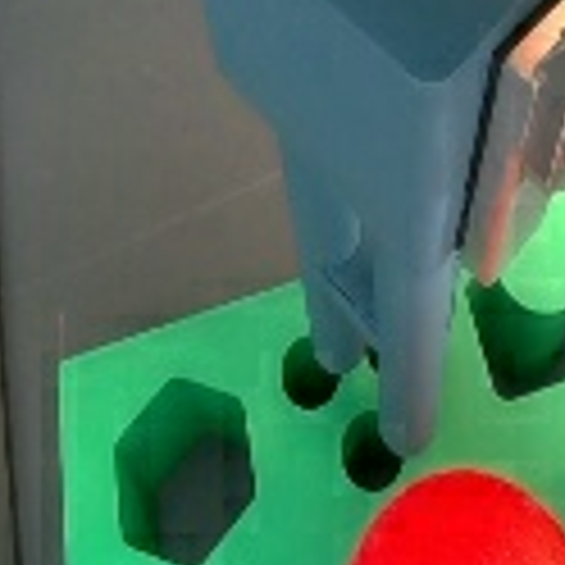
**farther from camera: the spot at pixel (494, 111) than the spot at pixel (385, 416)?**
no

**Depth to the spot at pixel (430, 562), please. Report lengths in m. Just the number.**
0.136

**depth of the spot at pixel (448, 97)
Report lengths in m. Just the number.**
0.118

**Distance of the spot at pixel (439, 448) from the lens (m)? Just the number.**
0.247

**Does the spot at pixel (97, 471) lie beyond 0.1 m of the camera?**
yes

